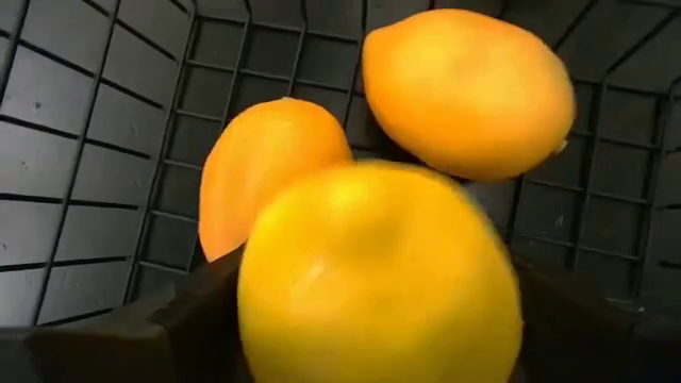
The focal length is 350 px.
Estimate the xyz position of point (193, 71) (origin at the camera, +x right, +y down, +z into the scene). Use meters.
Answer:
(-0.073, -0.060, 0.167)

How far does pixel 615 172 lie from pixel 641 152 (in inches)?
0.58

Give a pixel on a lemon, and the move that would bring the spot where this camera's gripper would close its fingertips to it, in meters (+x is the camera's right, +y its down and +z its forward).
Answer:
(379, 278), offset (-0.003, -0.002, -0.041)

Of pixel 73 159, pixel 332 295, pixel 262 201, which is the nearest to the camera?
pixel 332 295

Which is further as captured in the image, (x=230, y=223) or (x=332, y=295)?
(x=230, y=223)

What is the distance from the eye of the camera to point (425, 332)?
2.63 inches

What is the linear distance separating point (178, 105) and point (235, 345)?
130mm

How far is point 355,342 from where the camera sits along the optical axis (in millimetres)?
66

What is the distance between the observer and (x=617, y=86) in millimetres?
153

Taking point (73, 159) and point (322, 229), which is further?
point (73, 159)

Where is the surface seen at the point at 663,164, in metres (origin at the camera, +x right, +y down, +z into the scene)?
(0.142, -0.013, 0.152)

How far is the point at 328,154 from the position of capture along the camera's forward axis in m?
0.110

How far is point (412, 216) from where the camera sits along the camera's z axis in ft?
0.239

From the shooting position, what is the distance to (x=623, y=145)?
0.153 meters

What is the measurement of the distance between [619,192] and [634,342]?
12.7 centimetres

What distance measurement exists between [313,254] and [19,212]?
182mm

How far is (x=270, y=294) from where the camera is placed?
7.1 centimetres

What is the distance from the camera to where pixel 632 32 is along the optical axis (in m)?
0.156
